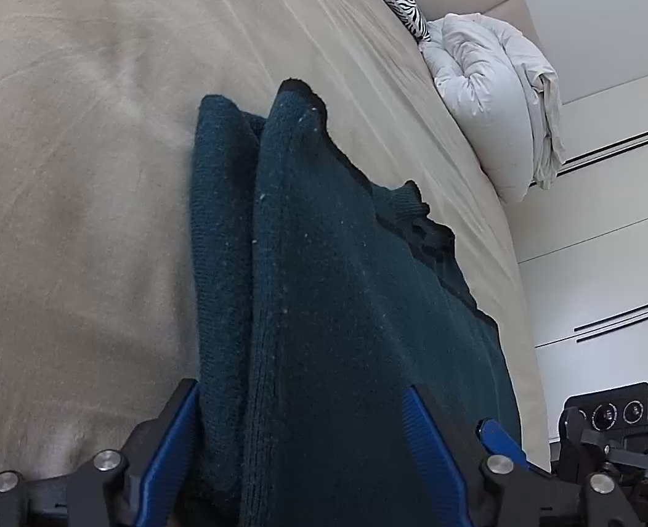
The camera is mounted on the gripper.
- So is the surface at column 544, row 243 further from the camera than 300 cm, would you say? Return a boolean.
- False
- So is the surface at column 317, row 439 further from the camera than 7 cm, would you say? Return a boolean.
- True
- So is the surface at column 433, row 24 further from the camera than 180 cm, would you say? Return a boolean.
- False
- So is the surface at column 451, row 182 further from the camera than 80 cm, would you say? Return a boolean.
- False
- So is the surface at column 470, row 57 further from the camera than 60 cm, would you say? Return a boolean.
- True
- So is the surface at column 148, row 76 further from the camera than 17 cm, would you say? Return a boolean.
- False
